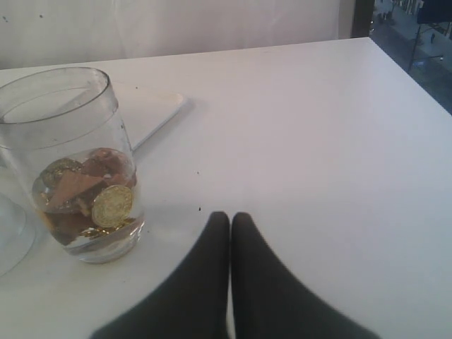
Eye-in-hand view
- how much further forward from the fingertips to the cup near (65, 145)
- 0.110 m
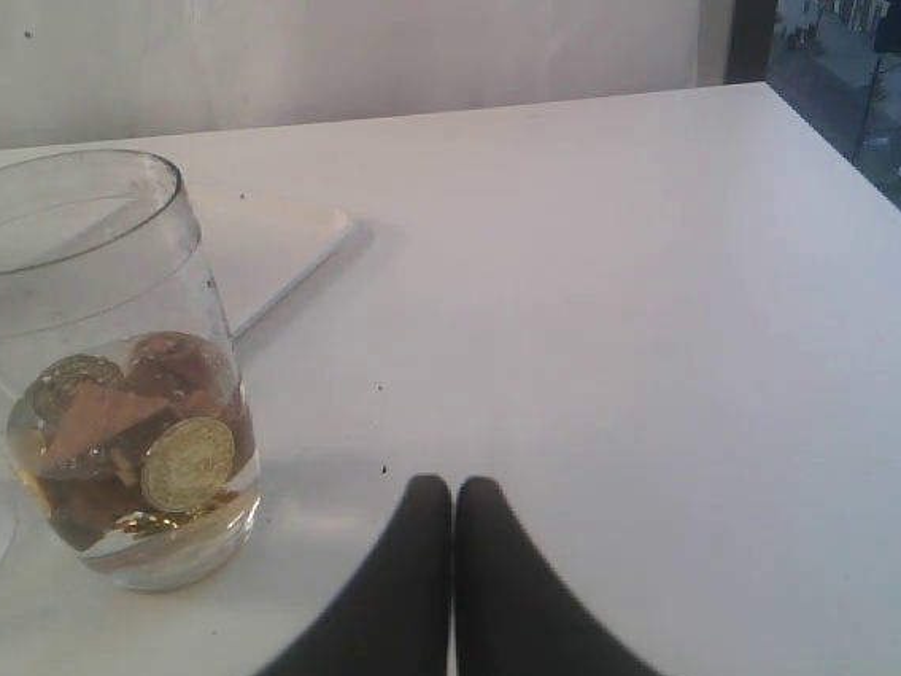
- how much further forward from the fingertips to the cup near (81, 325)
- 0.110 m
